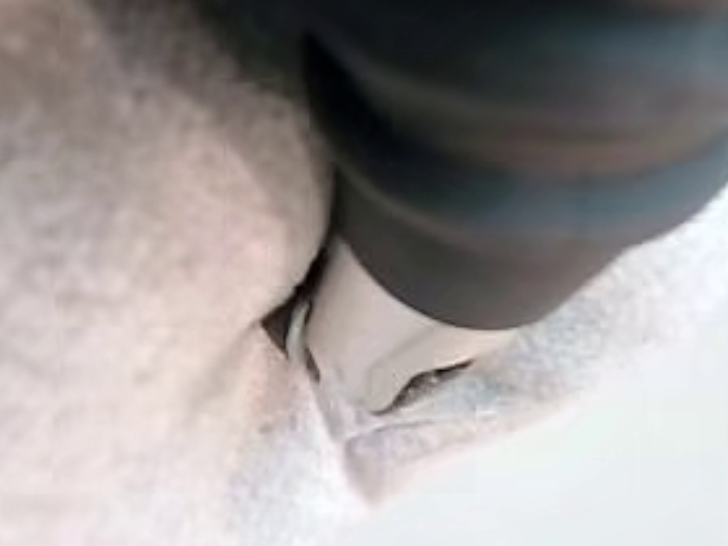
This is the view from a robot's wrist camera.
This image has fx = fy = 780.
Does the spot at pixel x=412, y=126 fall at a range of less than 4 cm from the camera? No
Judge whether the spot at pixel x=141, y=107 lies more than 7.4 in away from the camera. No
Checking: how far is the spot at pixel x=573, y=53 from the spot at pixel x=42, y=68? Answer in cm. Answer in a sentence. A straight line from the spot at pixel x=573, y=53 to the spot at pixel x=42, y=68 would be 4.8 cm long.
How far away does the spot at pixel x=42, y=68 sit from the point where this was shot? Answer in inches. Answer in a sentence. From where the picture was taken, the spot at pixel x=42, y=68 is about 2.9 in away.
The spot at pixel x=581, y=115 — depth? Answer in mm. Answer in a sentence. From the lens, the spot at pixel x=581, y=115 is about 71 mm away.
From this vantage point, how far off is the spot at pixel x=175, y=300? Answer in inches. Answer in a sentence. The z-distance from the camera to the spot at pixel x=175, y=300 is 3.4 in.
